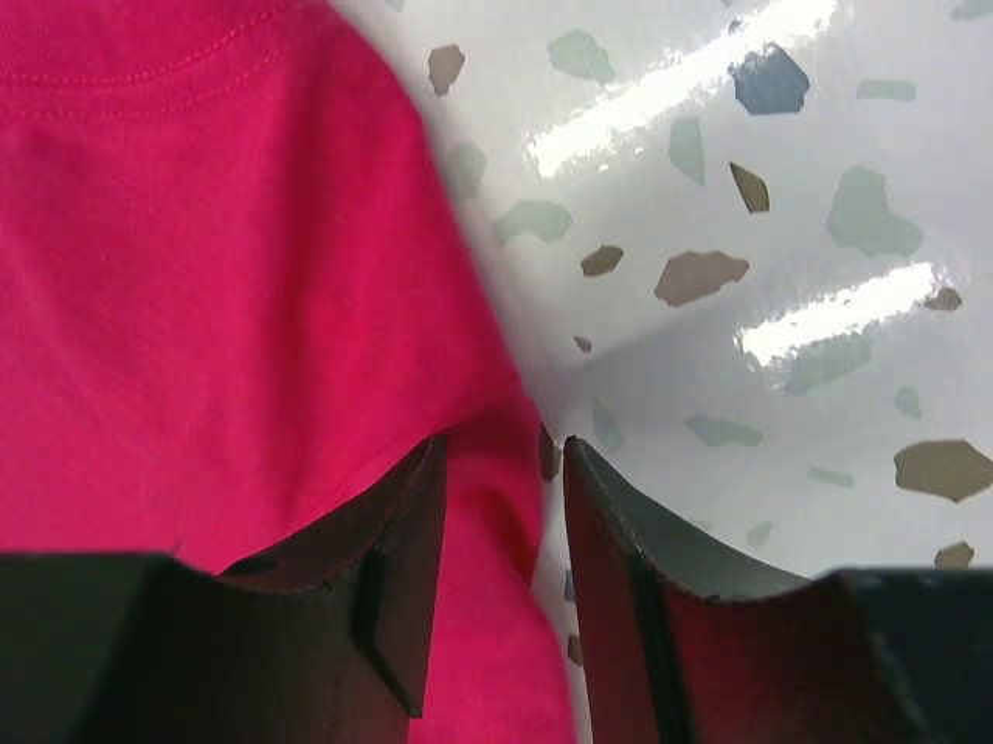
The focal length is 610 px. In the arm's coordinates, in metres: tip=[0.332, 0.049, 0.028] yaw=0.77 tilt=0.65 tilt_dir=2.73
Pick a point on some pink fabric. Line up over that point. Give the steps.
Pink fabric: at (245, 316)
Where the gripper would land: (518, 435)
Gap right in the image ≈ -0.073 m
Gap up in the image ≈ 0.030 m
Image right, in the arm's axes = (cos(yaw), sin(yaw)) = (cos(0.77), sin(0.77)) = (0.718, 0.696)
Image up, in the arm's axes = (-sin(yaw), cos(yaw)) = (-0.696, 0.718)
Move = gap right · image right + gap up · image up = -0.073 · (0.718, 0.696) + 0.030 · (-0.696, 0.718) = (-0.073, -0.029) m
Goal = tip + move = (0.332, 0.049) + (-0.073, -0.029) = (0.259, 0.020) m
Length of the move = √((-0.073)² + (-0.029)²) = 0.079 m
Lined up before moving (within 0.02 m)? 0.079 ≥ 0.02, so no
